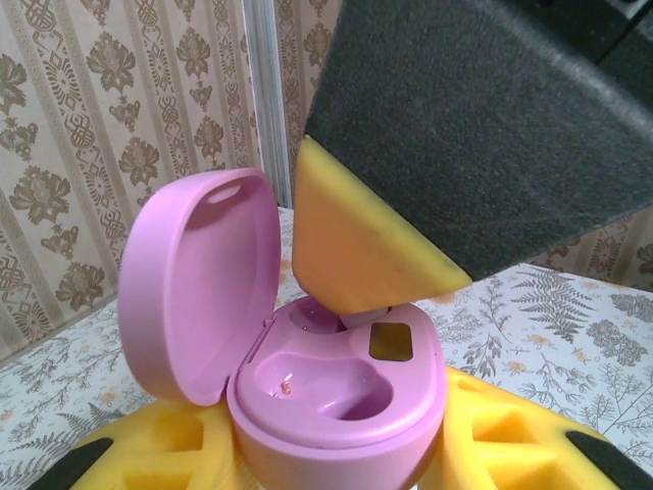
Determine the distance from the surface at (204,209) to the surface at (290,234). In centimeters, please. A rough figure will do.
About 63 cm.
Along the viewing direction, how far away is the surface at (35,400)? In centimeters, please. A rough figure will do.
About 41 cm.
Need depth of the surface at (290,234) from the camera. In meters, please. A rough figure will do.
Approximately 0.71 m.
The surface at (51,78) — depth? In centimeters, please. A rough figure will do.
Estimated at 47 cm.
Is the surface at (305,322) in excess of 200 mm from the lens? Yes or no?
no
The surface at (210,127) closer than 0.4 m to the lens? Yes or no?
no
